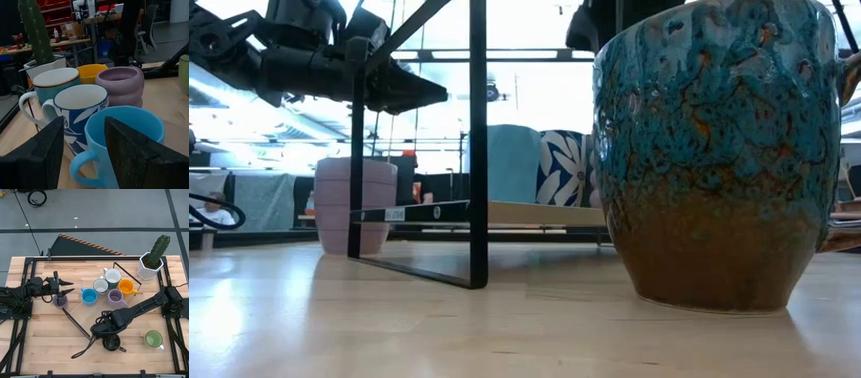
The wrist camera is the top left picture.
the white mug at 54,83 left or right of hand ... left
the orange mug at 92,71 sideways correction (centimeters; count left as positive) ... -3.5
side offset the blue mug at 145,124 (centimeters; positive means left) ... -7.8
